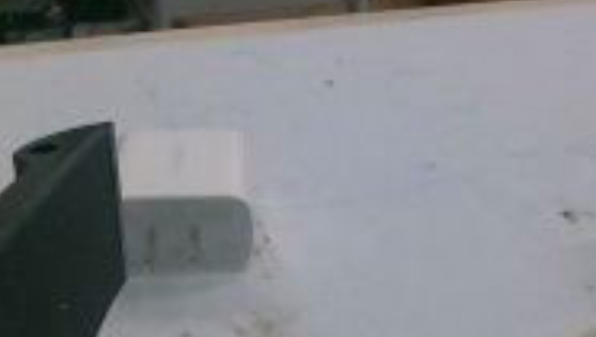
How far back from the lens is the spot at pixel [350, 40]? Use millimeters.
441 mm

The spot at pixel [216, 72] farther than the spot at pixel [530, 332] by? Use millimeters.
185 mm

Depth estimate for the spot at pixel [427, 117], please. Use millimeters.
336 mm

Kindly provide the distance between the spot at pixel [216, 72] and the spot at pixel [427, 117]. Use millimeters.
122 mm

